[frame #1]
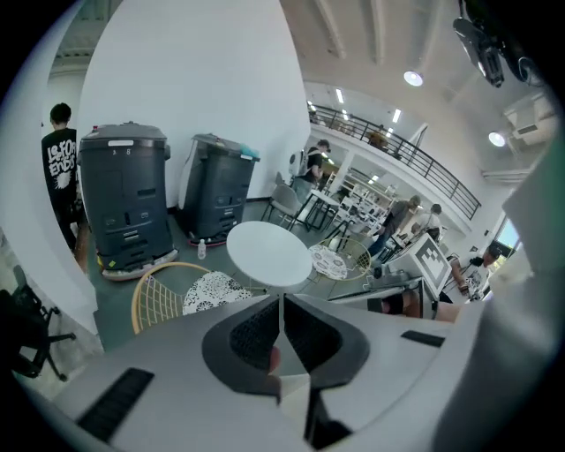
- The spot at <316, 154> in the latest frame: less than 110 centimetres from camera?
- Nope
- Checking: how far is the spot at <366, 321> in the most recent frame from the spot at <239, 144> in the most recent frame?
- 140.2 centimetres
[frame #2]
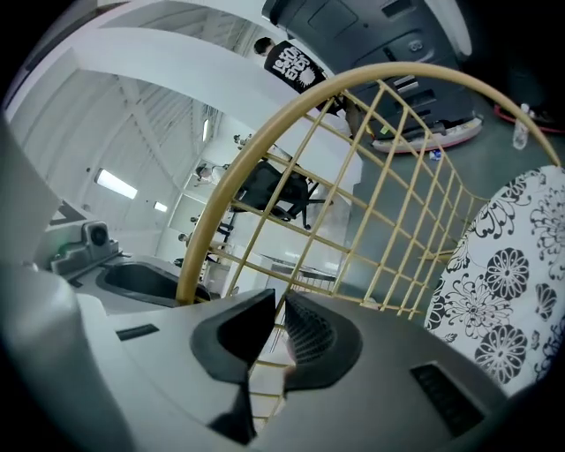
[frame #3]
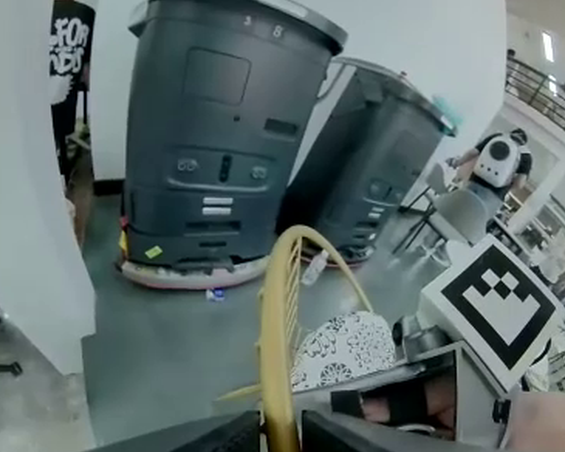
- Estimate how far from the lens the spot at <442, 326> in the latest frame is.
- 10.2 centimetres
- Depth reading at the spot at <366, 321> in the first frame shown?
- 5.4 centimetres
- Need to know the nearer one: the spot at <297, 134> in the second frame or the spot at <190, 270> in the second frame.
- The spot at <190, 270> in the second frame
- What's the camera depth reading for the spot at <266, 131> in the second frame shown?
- 8.7 centimetres
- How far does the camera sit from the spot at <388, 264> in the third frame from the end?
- 15.5 centimetres
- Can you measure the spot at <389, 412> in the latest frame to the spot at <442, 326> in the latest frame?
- 5.6 centimetres
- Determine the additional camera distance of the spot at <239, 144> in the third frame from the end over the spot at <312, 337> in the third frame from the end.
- 102.5 centimetres
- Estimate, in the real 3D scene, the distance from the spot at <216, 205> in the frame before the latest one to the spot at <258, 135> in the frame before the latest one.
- 6.1 centimetres
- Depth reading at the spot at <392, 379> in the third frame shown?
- 9.4 centimetres
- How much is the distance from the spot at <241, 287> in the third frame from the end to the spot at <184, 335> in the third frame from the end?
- 68.0 centimetres
